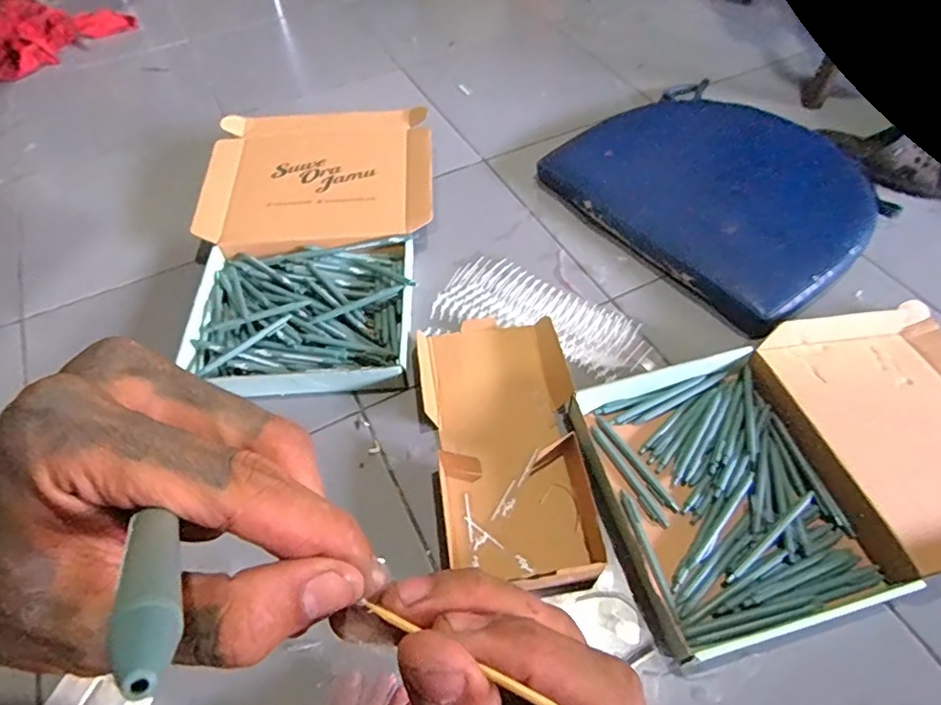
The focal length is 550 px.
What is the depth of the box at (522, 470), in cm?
69.5
